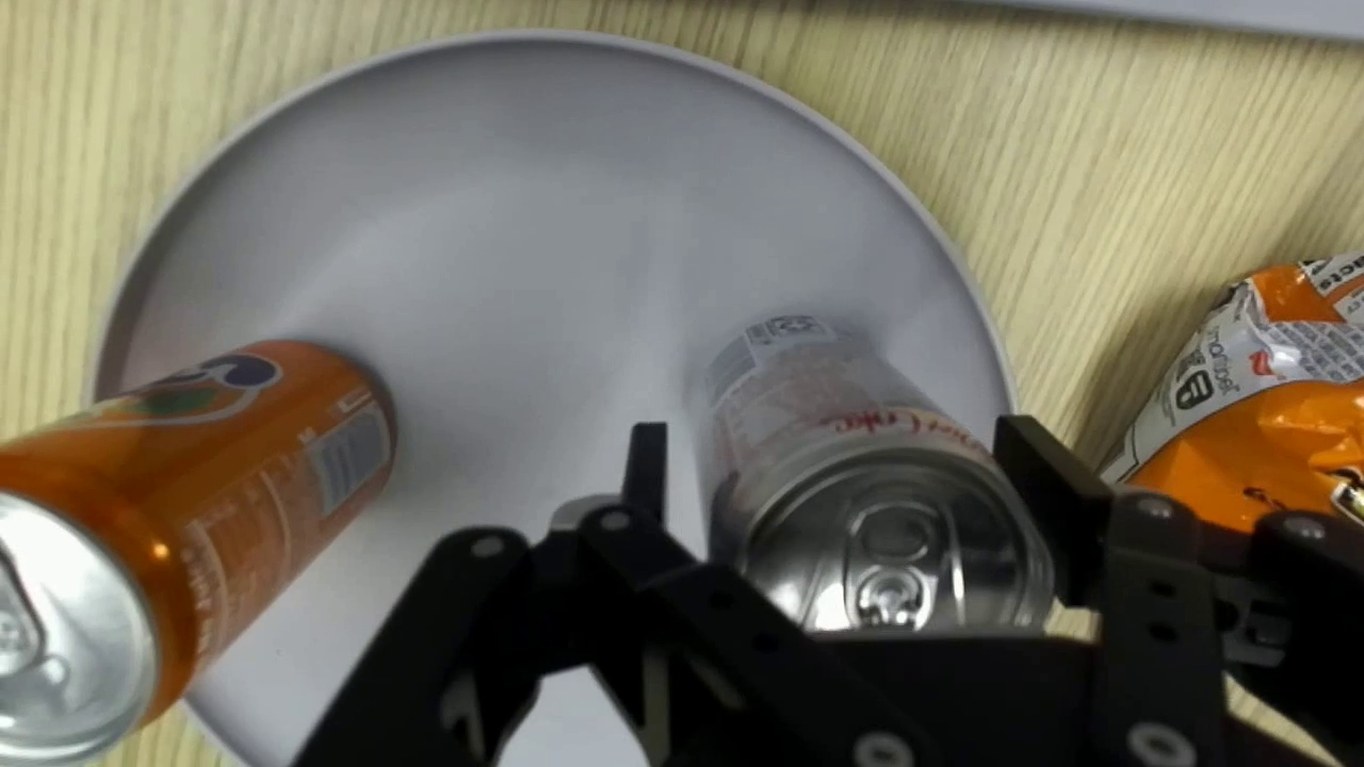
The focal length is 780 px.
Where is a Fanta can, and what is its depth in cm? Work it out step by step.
Pixel: (225, 501)
Endpoints: (118, 398), (222, 651)
Apparent size = √((222 − 118)² + (651 − 398)²) = 274 px
Real size ≈ 5.6 cm
Distance = focal length × real size / apparent size = 780 × 5.6 / 274 = 15.9 cm
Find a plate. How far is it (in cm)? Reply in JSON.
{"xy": [554, 214], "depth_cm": 21.2}
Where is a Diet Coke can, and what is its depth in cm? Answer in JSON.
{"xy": [853, 470], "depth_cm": 12.9}
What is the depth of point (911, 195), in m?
0.198
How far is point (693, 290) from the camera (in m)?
0.218
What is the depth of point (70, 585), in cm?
12.6
